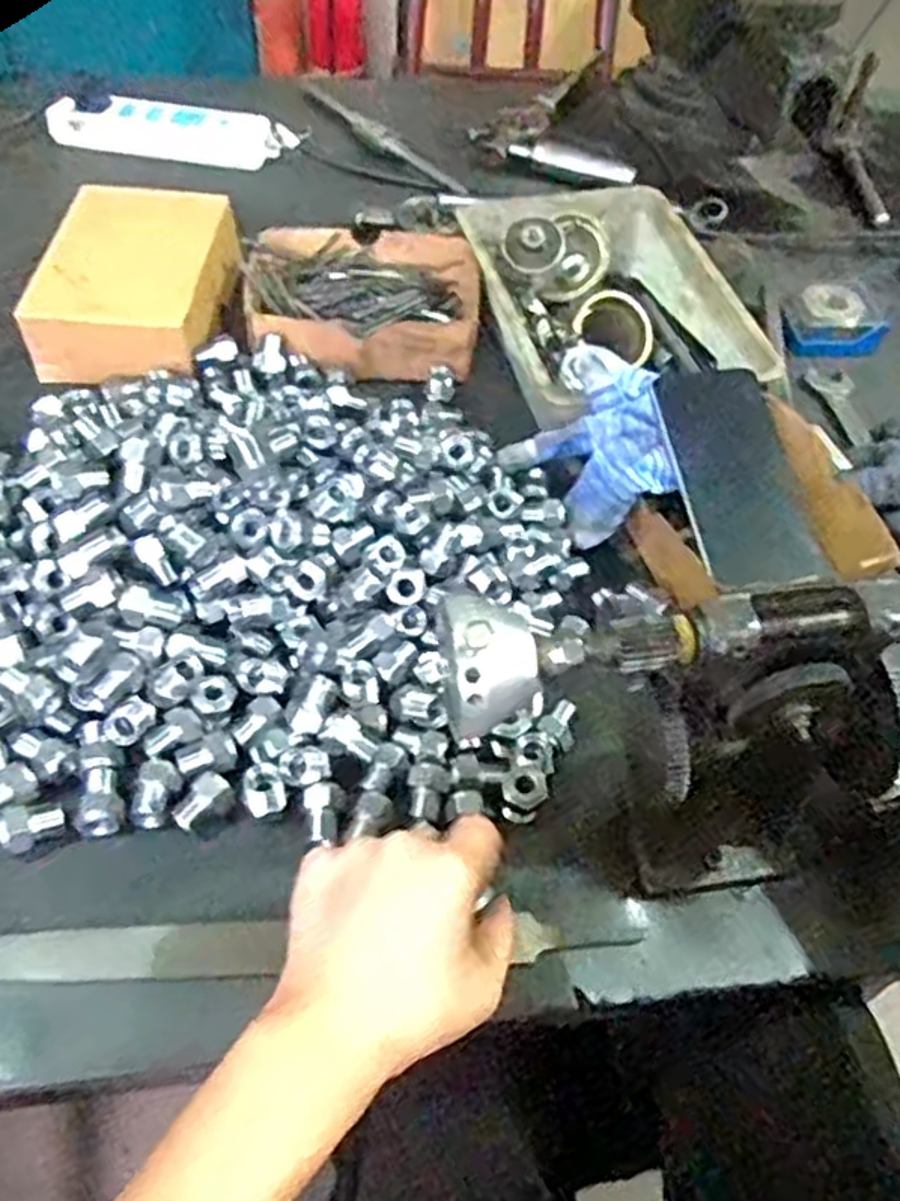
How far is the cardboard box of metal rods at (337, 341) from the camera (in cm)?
70.8
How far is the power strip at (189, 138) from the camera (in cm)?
87.9
